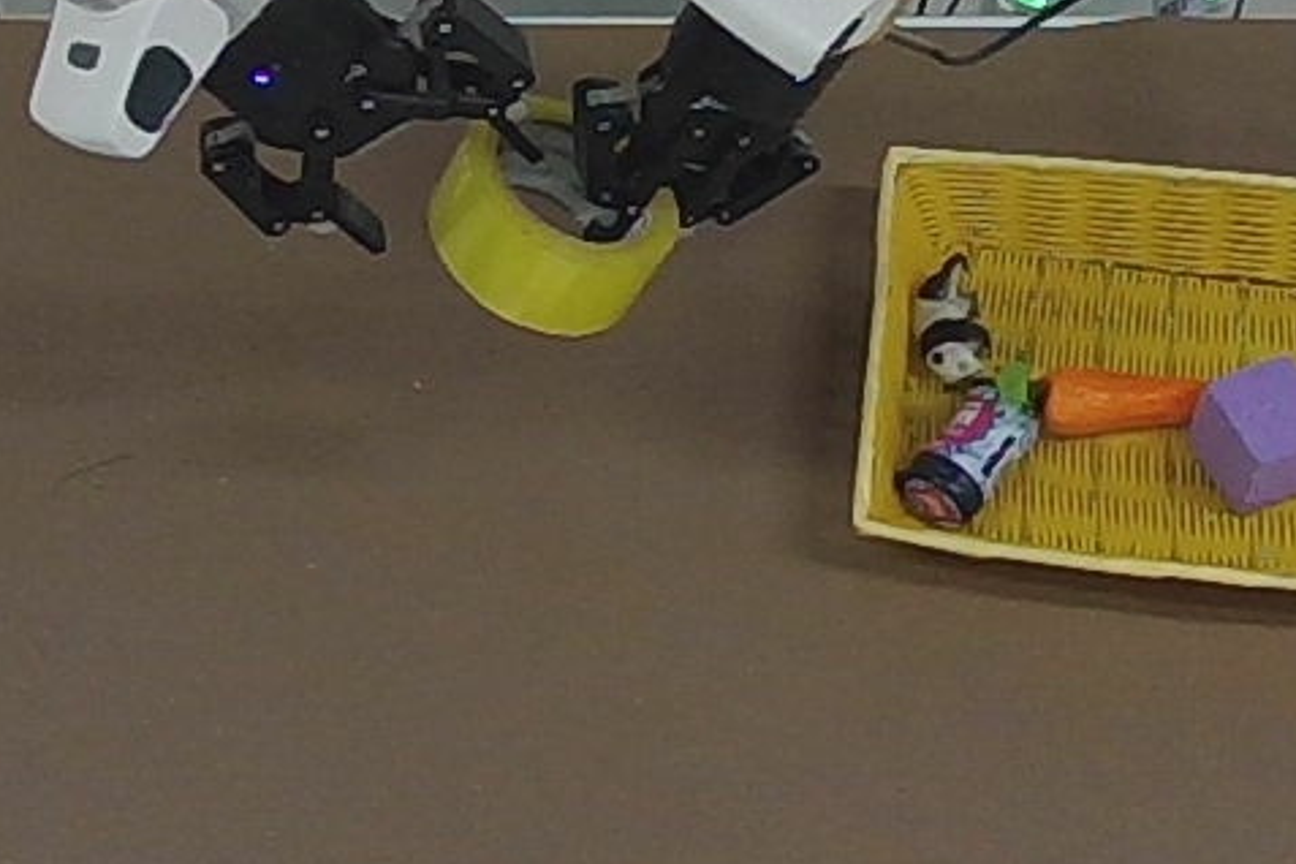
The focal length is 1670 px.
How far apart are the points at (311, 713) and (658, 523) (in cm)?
23.0
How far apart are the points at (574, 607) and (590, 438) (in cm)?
11.4
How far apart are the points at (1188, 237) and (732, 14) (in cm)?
54.8
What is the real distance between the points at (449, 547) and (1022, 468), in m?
0.342
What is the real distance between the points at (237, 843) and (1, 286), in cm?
42.2
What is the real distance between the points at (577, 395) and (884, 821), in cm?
32.0
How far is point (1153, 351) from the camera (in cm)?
106.8
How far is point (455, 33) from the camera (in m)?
0.705
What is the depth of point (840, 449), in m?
1.024
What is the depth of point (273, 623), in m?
0.956
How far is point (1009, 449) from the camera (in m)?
0.974
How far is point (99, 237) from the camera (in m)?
1.122
